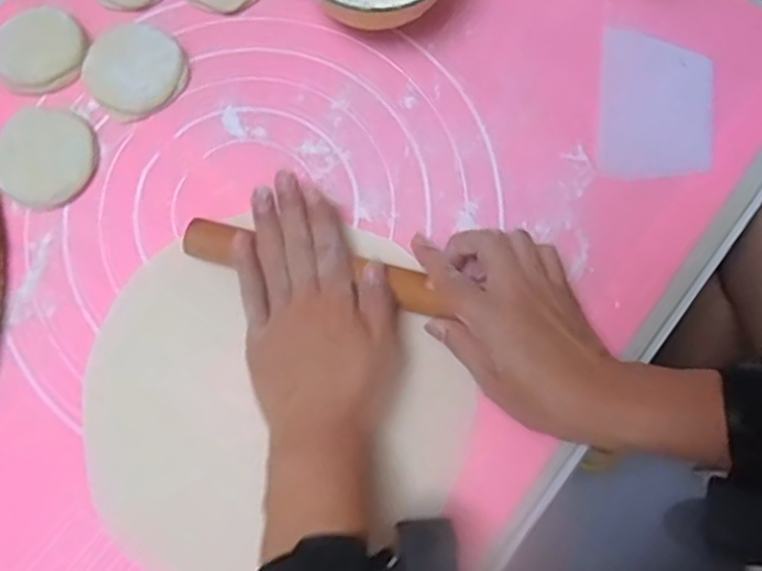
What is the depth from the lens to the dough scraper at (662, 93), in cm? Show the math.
Edge pixels: (642, 32), (642, 178)
Real size across the line of sight ≈ 10.6 cm
Size in pixels = 178 - 32 = 146 px
Focal length ≈ 660 px
Distance = focal length · real size / size in pixels = 660 · 10.6 / 146 = 47.9 cm
